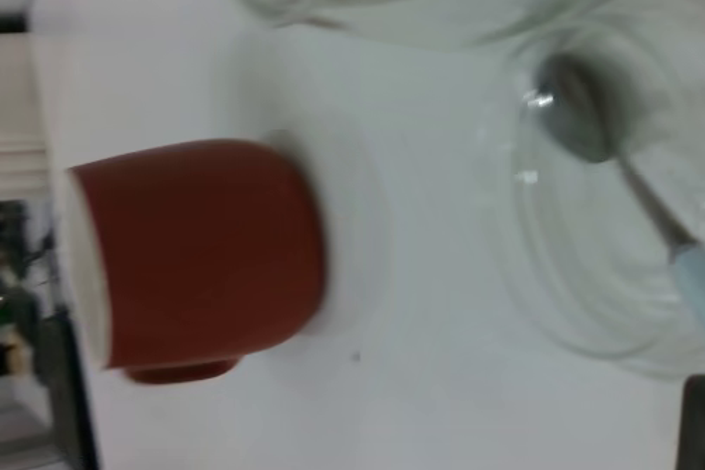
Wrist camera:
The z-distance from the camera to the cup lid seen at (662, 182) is 195 millimetres.
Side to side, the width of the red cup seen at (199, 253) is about 112 millimetres.
